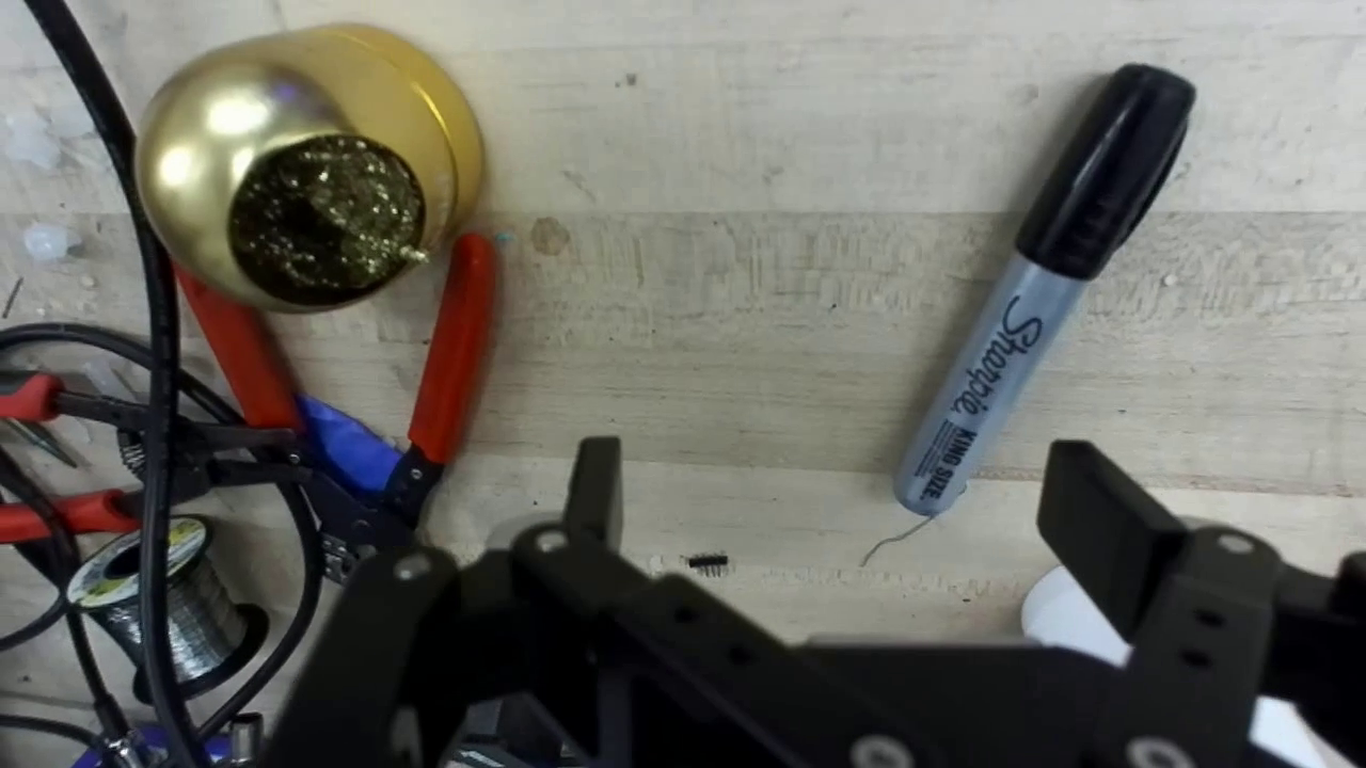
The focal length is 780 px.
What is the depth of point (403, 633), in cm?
9.4
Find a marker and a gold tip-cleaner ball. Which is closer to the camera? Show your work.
Marker: at (993, 373), depth ≈ 22.3 cm
Gold tip-cleaner ball: at (308, 161), depth ≈ 17.9 cm
Comparison: 17.9 < 22.3
Closer: gold tip-cleaner ball
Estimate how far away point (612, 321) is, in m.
0.25
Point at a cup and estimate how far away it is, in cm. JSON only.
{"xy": [1073, 619], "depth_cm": 26.0}
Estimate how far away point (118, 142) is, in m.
0.23
